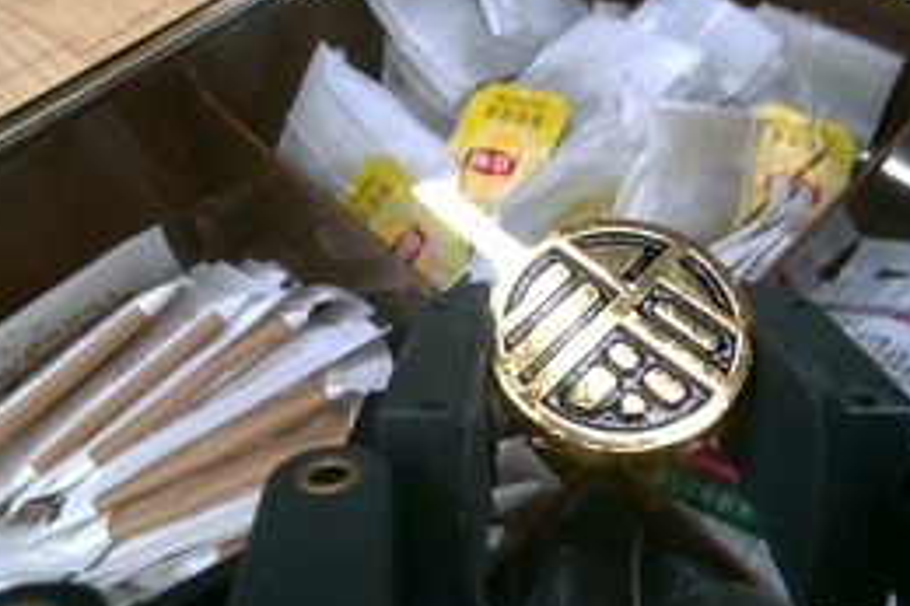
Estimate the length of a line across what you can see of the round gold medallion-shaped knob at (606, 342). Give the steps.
Actual size ~ 2.9 cm
Endpoints: (493, 348), (748, 336)
Size in pixels = sqrt((748 - 493)**2 + (348 - 336)**2) = 255 px
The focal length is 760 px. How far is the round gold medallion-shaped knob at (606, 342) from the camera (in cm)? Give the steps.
Distance from the camera = focal length * actual size / size in pixels = 760 * 2.9 / 255 = 8.6 cm
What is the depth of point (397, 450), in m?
0.070
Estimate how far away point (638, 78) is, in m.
0.167
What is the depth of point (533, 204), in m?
0.147
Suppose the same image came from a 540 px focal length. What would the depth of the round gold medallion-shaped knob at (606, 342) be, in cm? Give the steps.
Distance from the camera = focal length * actual size / size in pixels = 540 * 2.9 / 255 = 6.1 cm
